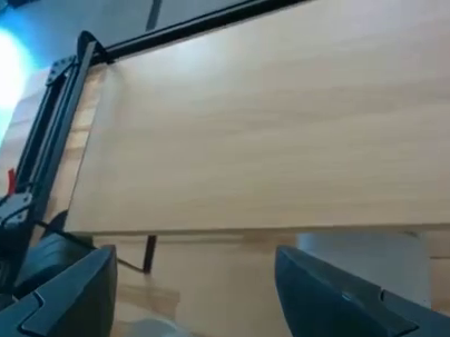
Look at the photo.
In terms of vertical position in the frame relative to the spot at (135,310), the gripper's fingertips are further up.
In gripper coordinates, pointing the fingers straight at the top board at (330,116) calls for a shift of 9.9 cm right and 2.1 cm up.
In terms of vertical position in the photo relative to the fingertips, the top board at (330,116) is further up.
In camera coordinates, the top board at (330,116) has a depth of 25.1 cm.
